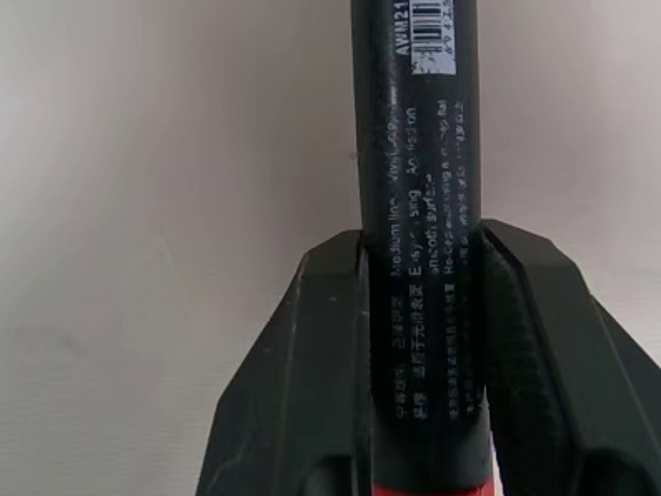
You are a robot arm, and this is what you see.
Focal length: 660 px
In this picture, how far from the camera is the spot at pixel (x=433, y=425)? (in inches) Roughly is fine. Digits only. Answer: 3
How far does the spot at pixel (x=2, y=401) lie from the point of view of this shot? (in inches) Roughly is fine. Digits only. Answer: 5
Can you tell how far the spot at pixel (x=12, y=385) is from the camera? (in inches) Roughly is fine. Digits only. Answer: 5
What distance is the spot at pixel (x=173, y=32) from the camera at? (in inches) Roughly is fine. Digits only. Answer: 5
